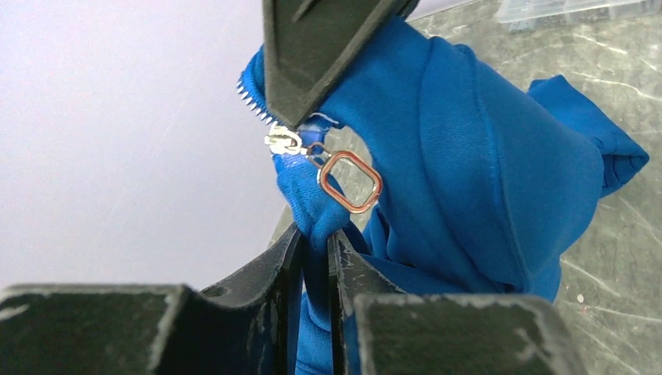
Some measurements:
Moving straight along its axis, the tool tip reaches the level of the zipper slider near (x=283, y=141) after 0.8 cm.
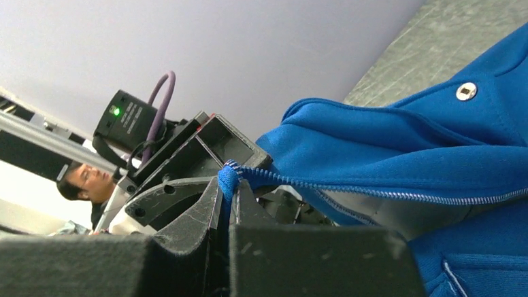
Moving straight along its axis, the tool tip reaches the level of the silver snap near (x=467, y=90) after 18.4 cm.
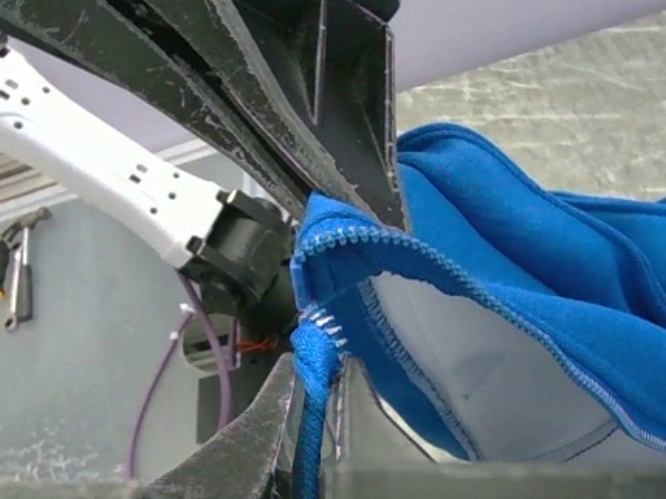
Moving straight along its axis, the tool tip reaches the level of the zipper teeth near (x=344, y=236) after 1.5 cm.
